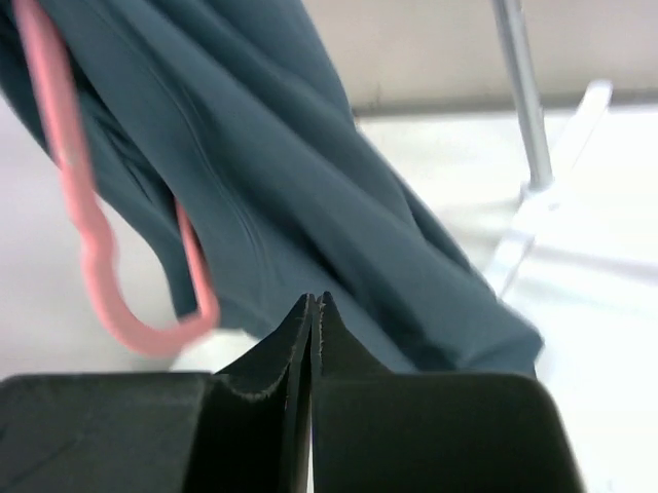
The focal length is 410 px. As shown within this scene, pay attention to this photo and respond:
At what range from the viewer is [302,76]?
182 millimetres

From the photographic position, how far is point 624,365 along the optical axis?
0.384 m

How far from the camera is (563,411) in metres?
0.389

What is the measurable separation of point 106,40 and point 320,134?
0.091 m

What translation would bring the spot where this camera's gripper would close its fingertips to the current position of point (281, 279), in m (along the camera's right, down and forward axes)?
(-0.020, -0.004, 0.055)

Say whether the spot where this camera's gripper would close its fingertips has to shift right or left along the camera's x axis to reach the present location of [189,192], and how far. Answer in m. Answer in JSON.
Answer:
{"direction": "left", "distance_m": 0.056}

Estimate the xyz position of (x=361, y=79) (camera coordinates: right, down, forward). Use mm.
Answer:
(65, -361, 859)

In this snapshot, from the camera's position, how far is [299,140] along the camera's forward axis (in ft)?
0.600

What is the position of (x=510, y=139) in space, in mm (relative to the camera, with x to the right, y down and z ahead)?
(277, -170, 622)

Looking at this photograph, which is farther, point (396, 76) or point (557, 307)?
point (396, 76)

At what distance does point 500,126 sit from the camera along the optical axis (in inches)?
25.56

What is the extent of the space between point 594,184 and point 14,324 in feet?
2.863

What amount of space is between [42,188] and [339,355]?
0.708 meters

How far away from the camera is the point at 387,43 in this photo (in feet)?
2.423

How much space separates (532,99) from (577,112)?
0.673 ft

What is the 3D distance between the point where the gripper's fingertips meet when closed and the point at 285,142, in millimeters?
73

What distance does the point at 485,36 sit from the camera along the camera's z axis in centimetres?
62.0

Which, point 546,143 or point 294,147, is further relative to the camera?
point 546,143

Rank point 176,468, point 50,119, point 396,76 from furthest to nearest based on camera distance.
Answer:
point 396,76
point 50,119
point 176,468

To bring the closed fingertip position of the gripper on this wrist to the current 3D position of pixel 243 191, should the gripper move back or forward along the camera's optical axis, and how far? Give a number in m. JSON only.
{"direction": "forward", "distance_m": 0.036}

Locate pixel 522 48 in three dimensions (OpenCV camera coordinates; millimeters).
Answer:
(176, -185, 369)

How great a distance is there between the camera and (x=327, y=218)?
19.7 cm

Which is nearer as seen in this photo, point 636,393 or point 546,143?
point 636,393

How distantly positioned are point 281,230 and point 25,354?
694mm

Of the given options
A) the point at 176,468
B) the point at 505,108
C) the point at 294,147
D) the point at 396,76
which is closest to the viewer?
the point at 176,468

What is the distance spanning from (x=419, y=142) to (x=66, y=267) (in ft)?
2.123

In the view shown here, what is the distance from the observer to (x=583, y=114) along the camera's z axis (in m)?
0.550
